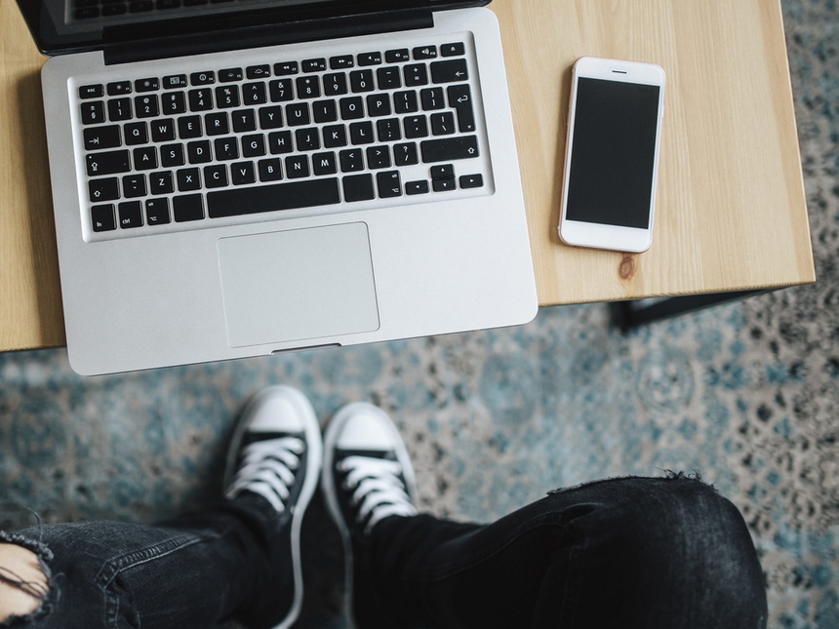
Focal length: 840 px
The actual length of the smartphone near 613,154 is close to 13 centimeters.
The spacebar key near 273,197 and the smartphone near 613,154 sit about 24 centimeters from each other.
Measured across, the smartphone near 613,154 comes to 6 centimeters.
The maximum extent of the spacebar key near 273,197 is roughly 9 centimeters.
